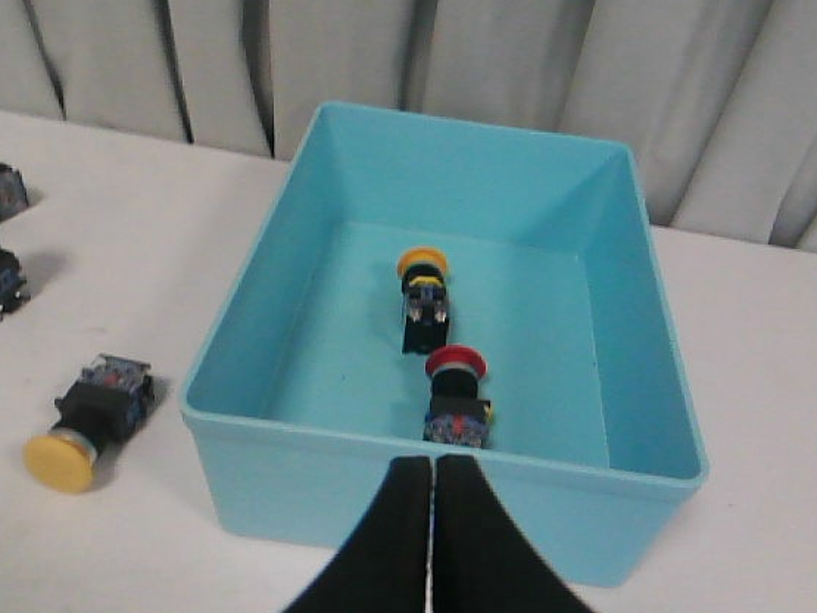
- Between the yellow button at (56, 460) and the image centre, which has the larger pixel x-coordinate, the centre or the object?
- The centre.
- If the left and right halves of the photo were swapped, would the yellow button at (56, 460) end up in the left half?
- No.
